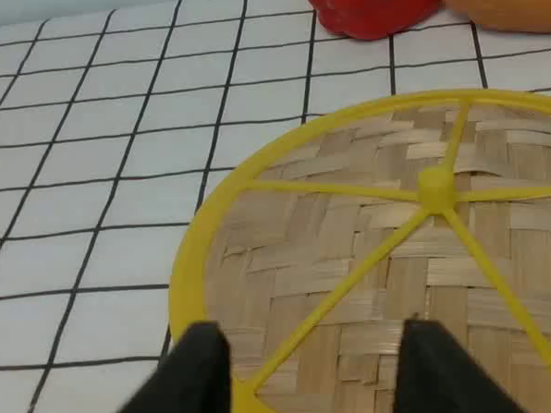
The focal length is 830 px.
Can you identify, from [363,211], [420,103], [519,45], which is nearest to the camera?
[363,211]

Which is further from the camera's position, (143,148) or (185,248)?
(143,148)

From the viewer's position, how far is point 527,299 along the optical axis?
275mm

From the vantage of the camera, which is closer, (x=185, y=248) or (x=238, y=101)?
(x=185, y=248)

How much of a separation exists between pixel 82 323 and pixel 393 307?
12.6 centimetres

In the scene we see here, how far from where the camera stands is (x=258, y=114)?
423 millimetres

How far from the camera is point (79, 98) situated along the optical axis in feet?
1.52

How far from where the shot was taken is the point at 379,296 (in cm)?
28.6

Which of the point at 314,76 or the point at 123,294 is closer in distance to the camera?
the point at 123,294

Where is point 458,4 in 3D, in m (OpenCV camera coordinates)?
(0.098, -0.108, 0.441)

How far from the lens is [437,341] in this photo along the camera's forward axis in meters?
0.11

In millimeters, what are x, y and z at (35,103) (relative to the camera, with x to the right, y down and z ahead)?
(-133, -58, 467)

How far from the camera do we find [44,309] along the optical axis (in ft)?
1.12

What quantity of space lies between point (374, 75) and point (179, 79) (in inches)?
4.27

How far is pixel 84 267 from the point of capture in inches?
14.05

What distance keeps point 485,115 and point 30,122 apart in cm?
24.2

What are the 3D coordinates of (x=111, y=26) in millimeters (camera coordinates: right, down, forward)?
(-104, -114, 526)

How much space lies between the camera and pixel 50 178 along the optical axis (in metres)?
0.41

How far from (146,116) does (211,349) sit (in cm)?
34.6

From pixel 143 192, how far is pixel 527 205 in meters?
0.17

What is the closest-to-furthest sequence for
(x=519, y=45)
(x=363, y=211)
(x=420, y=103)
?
(x=363, y=211)
(x=420, y=103)
(x=519, y=45)

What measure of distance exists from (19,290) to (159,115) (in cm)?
12.8

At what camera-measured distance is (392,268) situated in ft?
0.96
